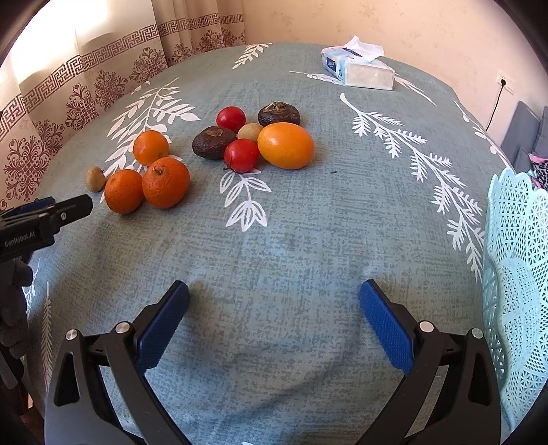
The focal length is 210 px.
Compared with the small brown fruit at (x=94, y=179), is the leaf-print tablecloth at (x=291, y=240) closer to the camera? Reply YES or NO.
YES
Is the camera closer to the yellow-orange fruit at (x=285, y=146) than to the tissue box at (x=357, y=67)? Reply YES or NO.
YES
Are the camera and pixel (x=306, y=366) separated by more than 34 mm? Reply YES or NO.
YES
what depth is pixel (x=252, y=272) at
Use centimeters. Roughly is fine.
About 12 cm.
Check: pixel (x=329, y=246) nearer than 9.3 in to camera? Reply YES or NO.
YES
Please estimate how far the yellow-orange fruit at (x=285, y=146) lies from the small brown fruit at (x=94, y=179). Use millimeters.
That's roughly 199 mm.
